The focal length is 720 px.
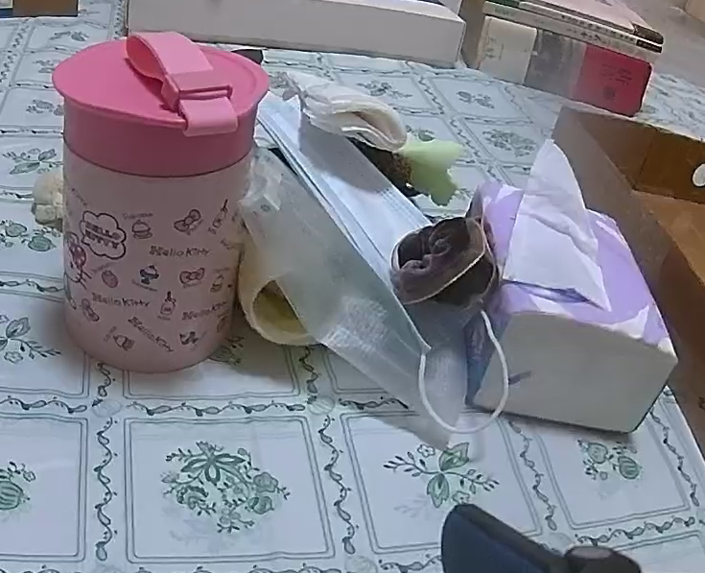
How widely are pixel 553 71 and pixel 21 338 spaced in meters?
0.681

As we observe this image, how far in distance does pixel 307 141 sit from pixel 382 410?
0.157 m

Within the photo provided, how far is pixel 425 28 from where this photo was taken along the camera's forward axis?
0.733 metres

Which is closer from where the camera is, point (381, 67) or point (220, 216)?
point (220, 216)

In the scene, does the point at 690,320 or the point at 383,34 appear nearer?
the point at 690,320

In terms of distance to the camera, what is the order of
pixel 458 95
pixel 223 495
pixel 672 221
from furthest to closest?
pixel 458 95, pixel 672 221, pixel 223 495

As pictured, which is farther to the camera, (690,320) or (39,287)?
(690,320)

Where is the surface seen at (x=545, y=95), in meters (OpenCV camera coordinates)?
(0.225, -0.216, 0.780)

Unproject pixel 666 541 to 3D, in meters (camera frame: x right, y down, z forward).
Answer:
(0.164, 0.122, 0.321)

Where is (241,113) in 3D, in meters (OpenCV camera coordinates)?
(-0.041, -0.067, 0.268)

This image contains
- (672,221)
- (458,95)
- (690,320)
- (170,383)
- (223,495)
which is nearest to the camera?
(223,495)

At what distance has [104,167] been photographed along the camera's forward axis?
269mm

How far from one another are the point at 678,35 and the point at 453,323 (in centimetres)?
140.2

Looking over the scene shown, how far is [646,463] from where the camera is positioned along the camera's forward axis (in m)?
0.358

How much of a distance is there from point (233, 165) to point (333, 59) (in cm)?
45.5

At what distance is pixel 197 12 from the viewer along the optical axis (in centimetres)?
66.7

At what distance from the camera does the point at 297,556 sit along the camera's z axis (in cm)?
27.1

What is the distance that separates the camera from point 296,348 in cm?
36.3

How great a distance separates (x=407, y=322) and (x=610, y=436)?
135 millimetres

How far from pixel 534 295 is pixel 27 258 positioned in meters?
0.268

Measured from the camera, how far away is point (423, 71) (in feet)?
2.389

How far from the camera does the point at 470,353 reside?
364 mm

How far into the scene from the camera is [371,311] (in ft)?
1.104
